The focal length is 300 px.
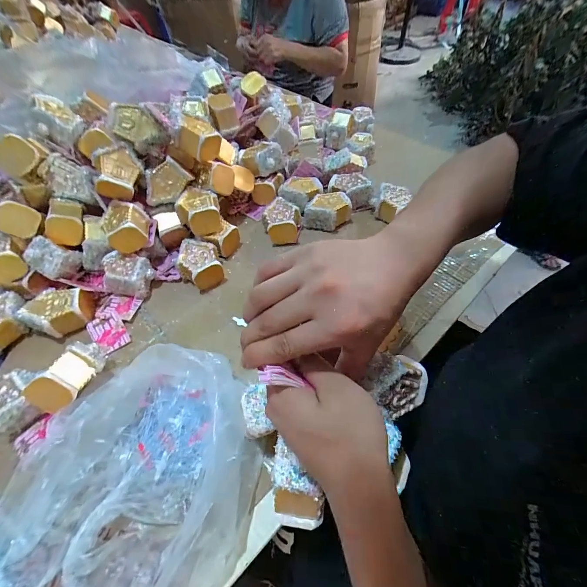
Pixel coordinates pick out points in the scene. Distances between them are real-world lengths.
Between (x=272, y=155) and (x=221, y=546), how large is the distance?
0.576 metres

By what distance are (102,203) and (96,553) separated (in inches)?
18.00

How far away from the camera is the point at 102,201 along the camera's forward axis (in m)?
0.484

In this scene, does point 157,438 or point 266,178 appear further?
point 266,178

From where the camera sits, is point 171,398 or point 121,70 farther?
point 121,70

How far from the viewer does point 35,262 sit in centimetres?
44.7

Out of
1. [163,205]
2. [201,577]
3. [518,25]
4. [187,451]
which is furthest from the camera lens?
[518,25]

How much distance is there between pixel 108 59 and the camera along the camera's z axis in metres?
0.695

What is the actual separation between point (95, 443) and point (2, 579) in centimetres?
12.0

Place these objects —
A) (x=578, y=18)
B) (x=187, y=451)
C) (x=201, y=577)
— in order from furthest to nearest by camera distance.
1. (x=578, y=18)
2. (x=187, y=451)
3. (x=201, y=577)

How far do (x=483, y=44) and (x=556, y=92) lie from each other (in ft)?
2.265

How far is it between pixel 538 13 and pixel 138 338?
258.3cm

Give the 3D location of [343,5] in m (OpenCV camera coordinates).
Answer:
(0.172, -0.997, 1.032)

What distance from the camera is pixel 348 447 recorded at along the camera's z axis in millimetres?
195

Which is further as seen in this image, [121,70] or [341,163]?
[121,70]

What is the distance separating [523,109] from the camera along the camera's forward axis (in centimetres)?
175.3

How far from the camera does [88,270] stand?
496 millimetres

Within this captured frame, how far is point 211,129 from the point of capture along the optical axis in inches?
19.61

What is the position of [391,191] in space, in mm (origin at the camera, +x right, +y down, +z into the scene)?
(186, -192, 564)

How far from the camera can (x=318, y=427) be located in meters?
0.200

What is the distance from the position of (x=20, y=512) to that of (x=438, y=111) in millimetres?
2888

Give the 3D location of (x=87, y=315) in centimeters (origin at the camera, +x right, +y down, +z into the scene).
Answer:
(-31.0, 3.2, 44.9)

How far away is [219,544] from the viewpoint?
0.894 ft
